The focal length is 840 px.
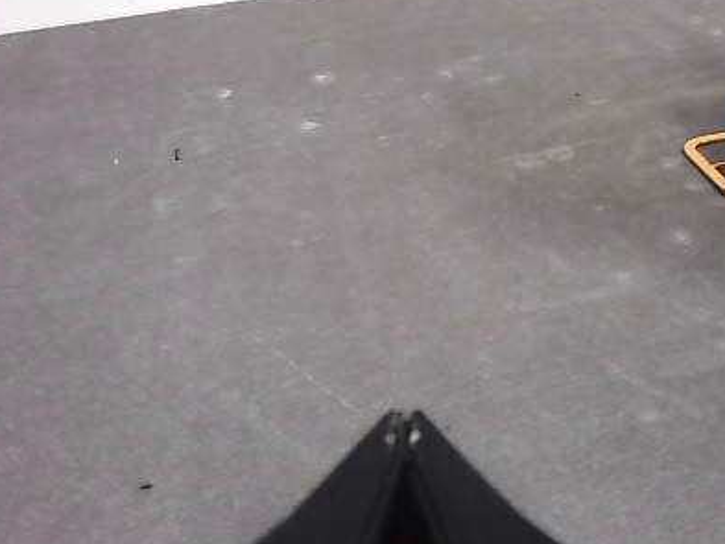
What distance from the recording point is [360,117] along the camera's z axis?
19.47 inches

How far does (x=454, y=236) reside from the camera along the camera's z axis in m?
0.380

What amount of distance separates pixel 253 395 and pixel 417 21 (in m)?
0.393

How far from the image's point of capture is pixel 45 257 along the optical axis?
406 mm

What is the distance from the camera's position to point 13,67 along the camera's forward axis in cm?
62.8

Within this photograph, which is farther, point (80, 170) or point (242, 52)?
point (242, 52)

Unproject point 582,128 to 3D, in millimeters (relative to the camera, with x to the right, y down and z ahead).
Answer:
(120, -79, 452)

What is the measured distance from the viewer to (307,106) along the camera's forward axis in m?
0.515

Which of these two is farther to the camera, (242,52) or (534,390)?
(242,52)

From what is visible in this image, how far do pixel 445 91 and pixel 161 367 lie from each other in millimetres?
267

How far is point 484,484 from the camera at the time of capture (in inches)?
3.97

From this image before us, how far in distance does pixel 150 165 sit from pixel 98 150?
0.044 metres

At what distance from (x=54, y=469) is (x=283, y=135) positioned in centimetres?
25.0

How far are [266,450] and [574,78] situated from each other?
12.80 inches

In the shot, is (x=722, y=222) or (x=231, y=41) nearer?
(x=722, y=222)

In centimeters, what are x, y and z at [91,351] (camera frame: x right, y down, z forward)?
(-10.9, 3.2, 34.3)

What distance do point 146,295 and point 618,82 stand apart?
302 millimetres

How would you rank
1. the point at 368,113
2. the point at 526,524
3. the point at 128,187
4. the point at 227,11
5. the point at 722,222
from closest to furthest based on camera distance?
the point at 526,524 < the point at 722,222 < the point at 128,187 < the point at 368,113 < the point at 227,11

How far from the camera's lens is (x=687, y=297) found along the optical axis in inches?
12.85

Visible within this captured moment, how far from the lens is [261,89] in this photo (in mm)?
545

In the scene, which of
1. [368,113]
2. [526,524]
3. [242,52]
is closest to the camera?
[526,524]

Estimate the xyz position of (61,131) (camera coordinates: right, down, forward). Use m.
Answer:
(-0.183, -0.086, 0.523)

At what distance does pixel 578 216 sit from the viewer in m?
0.383
